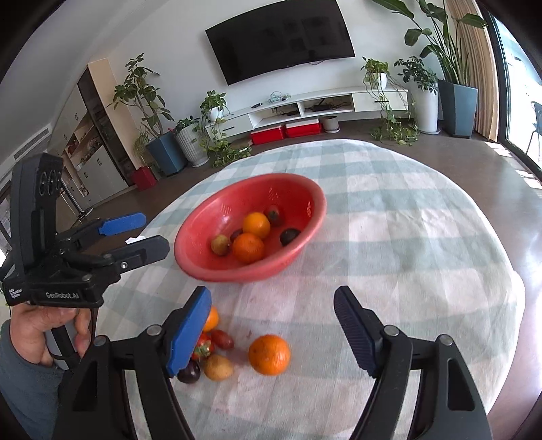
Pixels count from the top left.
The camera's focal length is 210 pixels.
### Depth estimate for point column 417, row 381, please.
Depth: 10.9 centimeters.

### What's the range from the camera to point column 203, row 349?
Somewhere near 17.2 centimeters.

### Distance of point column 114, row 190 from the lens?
It's 295.7 centimeters away.

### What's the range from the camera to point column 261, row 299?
I'd say 22.5 centimeters.

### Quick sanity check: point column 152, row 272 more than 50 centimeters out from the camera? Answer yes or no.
No.

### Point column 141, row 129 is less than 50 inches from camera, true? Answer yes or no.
No.

